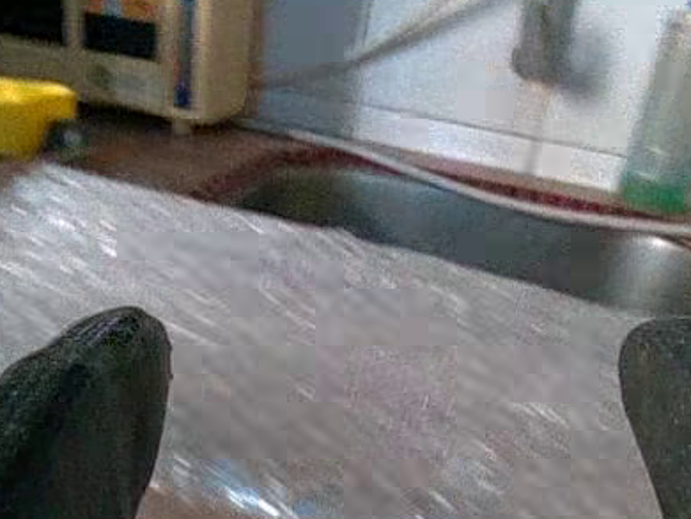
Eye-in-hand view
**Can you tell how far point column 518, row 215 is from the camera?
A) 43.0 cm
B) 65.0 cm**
B

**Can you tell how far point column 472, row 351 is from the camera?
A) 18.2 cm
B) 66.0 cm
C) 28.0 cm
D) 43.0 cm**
C

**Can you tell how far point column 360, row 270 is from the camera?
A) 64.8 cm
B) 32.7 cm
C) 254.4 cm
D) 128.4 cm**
B

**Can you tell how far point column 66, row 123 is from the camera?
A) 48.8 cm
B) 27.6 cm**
A

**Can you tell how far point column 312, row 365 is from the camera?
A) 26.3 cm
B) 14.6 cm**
A

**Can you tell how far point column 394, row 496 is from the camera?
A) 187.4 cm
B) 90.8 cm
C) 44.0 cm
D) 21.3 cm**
D

